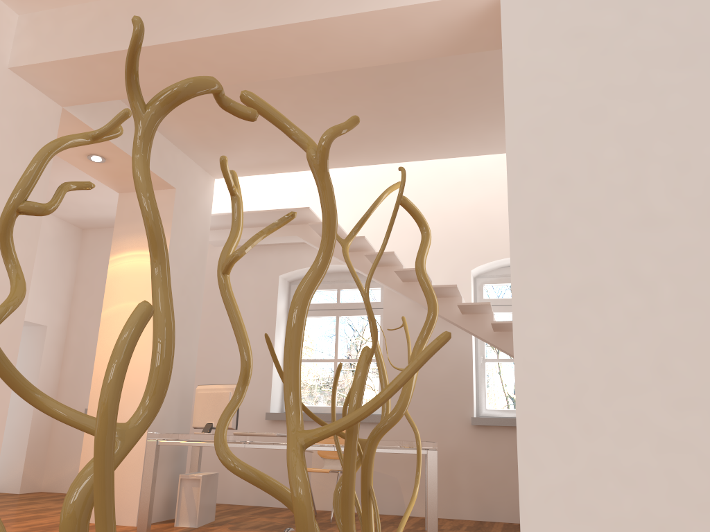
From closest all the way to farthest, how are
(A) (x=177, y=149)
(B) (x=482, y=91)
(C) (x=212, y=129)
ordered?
(B) (x=482, y=91) < (C) (x=212, y=129) < (A) (x=177, y=149)

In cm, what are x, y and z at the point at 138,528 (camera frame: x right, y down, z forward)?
(-162, 197, 461)

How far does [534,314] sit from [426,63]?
445 centimetres

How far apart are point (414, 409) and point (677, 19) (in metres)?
6.53

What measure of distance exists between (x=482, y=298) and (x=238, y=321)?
21.7ft

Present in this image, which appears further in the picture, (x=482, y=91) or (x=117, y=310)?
(x=117, y=310)

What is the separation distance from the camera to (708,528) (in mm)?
241

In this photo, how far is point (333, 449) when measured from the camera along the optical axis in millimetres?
4645

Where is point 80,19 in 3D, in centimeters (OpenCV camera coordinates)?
(-174, -157, 391)

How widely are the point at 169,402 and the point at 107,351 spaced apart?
725 mm

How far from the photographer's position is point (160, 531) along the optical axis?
4.84 meters

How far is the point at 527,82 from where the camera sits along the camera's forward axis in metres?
0.31

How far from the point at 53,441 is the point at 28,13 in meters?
5.53

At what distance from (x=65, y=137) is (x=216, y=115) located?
498 centimetres

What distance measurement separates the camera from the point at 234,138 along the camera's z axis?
5.68m

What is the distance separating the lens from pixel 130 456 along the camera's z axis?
5.23 meters

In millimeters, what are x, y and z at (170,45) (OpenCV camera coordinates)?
(-1102, -1322, 3680)

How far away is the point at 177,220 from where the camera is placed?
586cm

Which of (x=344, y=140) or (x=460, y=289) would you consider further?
(x=460, y=289)

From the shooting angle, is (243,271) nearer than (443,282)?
No

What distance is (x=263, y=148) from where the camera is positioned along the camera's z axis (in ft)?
19.2

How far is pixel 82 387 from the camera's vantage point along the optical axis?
25.5 ft

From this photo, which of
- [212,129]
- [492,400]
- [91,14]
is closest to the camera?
[91,14]
